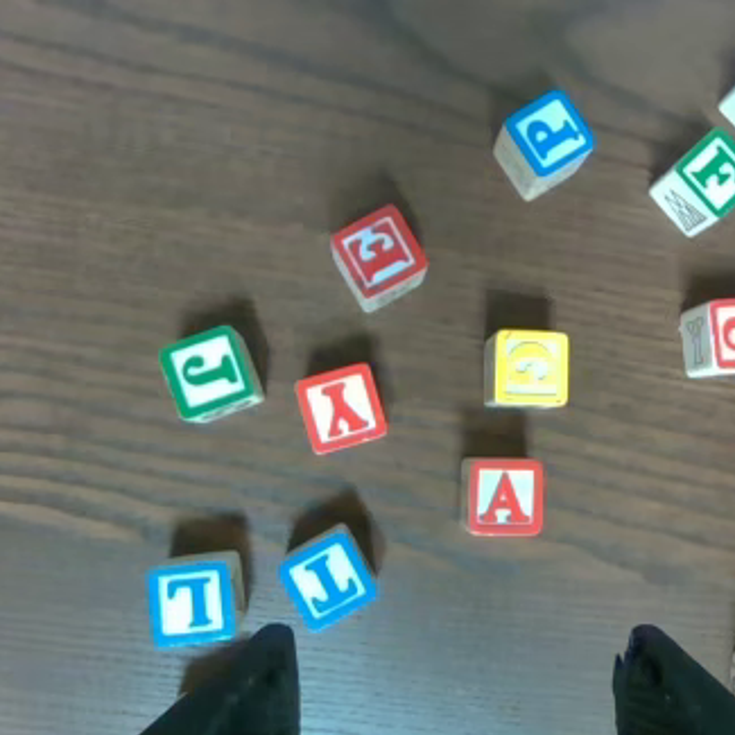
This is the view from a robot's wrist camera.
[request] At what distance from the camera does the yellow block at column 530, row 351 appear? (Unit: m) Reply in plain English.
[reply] About 0.301 m from the camera.
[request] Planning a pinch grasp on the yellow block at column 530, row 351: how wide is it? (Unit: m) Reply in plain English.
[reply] Around 0.032 m across.
